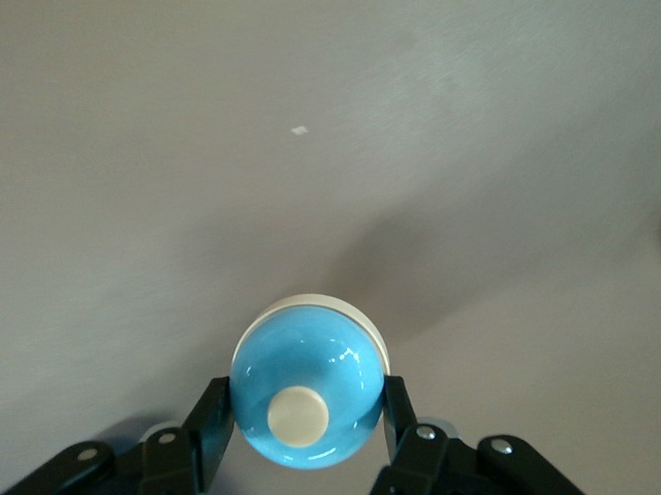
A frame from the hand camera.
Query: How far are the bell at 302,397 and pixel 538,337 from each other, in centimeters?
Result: I'd say 15.8 cm.
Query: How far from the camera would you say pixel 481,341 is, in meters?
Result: Depth: 0.223 m.
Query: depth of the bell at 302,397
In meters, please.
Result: Close to 0.123 m.
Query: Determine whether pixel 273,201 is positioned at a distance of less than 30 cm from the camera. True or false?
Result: True.
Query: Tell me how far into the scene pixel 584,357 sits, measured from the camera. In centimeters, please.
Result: Approximately 22.2 cm.
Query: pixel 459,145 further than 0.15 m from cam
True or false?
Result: True.
